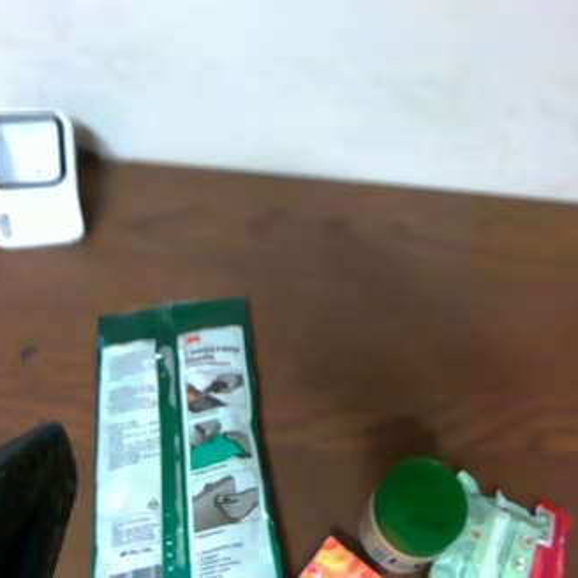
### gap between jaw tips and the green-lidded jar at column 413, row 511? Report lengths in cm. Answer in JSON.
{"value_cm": 34.5}

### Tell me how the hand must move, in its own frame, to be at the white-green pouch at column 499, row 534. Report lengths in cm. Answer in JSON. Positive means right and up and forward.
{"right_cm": 11.7, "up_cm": -32.1, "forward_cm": 25.3}

